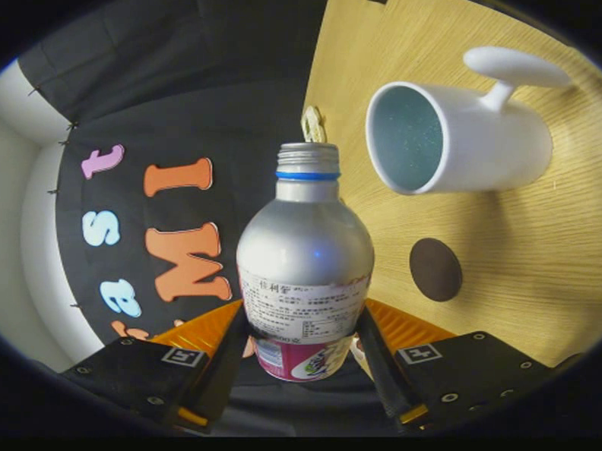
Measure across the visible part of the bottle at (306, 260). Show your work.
True size: about 5.8 cm
Endpoints: (238, 272), (373, 250)
Size in pixels = sqrt((373 - 238)^2 + (272 - 250)^2) = 137 px
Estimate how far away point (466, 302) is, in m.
0.150
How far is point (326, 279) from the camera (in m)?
0.090
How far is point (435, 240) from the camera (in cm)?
19.1
